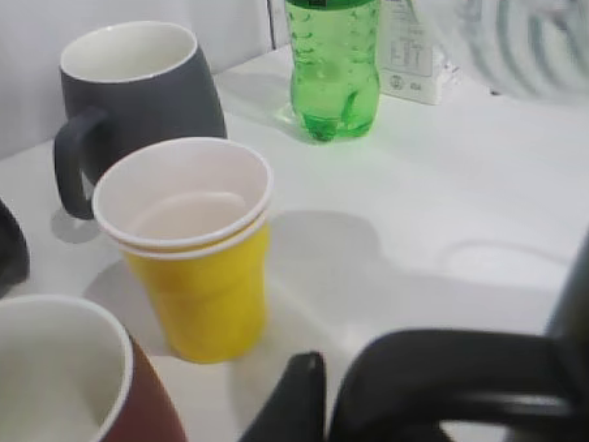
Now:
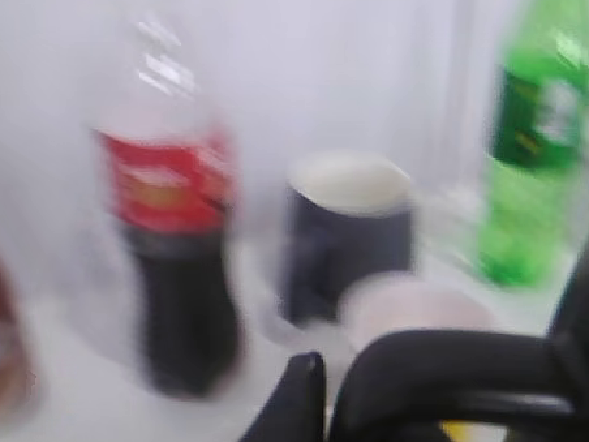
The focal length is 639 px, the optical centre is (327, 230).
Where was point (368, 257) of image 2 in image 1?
[157, 132]
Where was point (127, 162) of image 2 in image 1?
out of view
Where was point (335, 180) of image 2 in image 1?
[115, 51]
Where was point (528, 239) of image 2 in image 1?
[343, 88]
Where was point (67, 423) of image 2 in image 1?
out of view
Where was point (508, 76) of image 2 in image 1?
out of view
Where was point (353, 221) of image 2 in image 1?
[129, 92]
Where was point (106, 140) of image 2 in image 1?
out of view
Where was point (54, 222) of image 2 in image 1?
out of view
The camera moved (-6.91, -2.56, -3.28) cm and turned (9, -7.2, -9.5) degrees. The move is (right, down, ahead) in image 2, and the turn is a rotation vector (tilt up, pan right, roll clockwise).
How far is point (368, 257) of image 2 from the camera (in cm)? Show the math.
Same point in image 1: (157, 132)
Lens distortion: small
With the camera's turn undone = (157, 132) rotated by (-9, 7.2, 9.5) degrees = (252, 215)
Disparity in x = 252 − 368 = -116 px
Pixels from centre = 252 − 327 = -75 px
Depth = (focal length × move right − pixels from centre × move ahead) / disparity = (639 × (-6.91) − (-75) × (-3.28)) / (-116) = (-4415.49 − 246) / (-116) = -4661.49 / (-116) = 40.2 cm
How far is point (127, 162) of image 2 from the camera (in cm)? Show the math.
Same point in image 1: out of view, so can't triangulate
Estimated depth ≈ 29.6 cm
